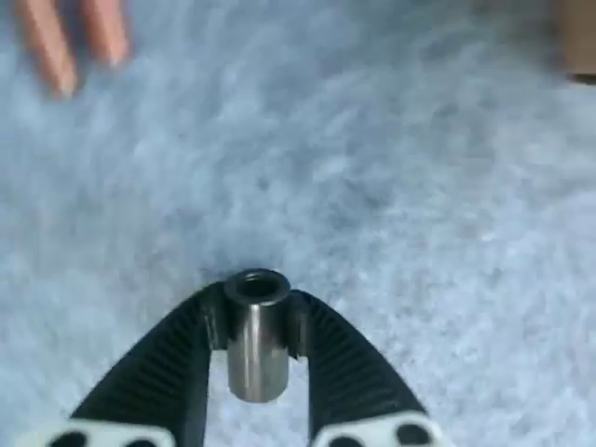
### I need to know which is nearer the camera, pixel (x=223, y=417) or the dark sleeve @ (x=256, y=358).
Between pixel (x=223, y=417) and the dark sleeve @ (x=256, y=358), the lens is nearest to the dark sleeve @ (x=256, y=358).

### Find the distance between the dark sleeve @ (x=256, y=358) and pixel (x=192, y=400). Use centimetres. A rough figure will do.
A string stretched from the dark sleeve @ (x=256, y=358) to pixel (x=192, y=400) would measure 3 centimetres.

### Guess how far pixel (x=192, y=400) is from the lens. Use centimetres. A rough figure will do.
Looking through the camera, pixel (x=192, y=400) is about 9 centimetres away.

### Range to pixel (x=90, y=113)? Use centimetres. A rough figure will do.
The camera sees pixel (x=90, y=113) at a depth of 10 centimetres.

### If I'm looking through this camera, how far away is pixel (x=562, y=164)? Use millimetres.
The camera sees pixel (x=562, y=164) at a depth of 125 millimetres.

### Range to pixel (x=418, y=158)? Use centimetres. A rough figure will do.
Pixel (x=418, y=158) sits 12 centimetres from the camera.

